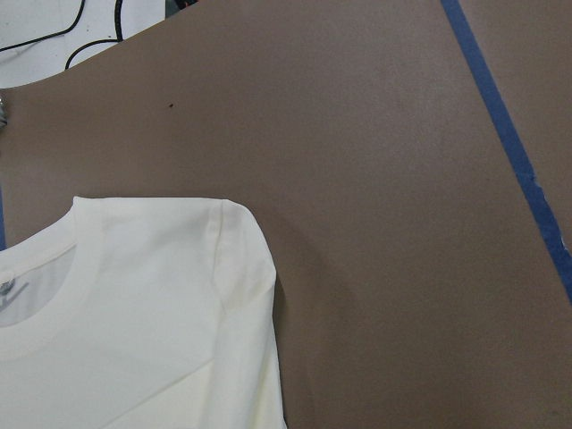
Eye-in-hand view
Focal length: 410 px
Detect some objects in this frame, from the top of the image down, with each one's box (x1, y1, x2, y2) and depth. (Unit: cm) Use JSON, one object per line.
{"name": "blue tape", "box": [442, 0, 572, 303], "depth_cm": 24.7}
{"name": "white shirt", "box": [0, 198, 286, 429], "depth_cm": 31.1}

